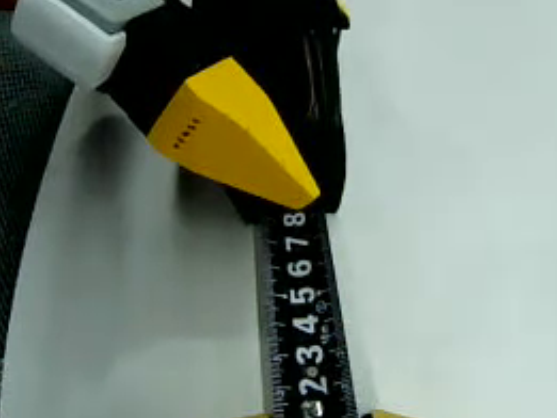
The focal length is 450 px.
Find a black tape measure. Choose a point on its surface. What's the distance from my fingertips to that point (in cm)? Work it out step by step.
Where the fingertips would meet: at (333, 396), depth ≈ 12.5 cm
Black tape measure: at (312, 406), depth ≈ 11.0 cm
Ahead = object depth - fingertip depth = 11.0 - 12.5 = -1.5 cm
Right of the fingertips ≈ -0.6 cm
Down from the fingertips ≈ -0.5 cm
Distance = √(ahead² + right² + down²) = √((-1.5)² + (-0.6)² + (-0.5)²) = 1.7 cm
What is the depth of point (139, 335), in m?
0.146
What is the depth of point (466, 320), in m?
0.142
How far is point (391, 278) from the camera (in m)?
0.154
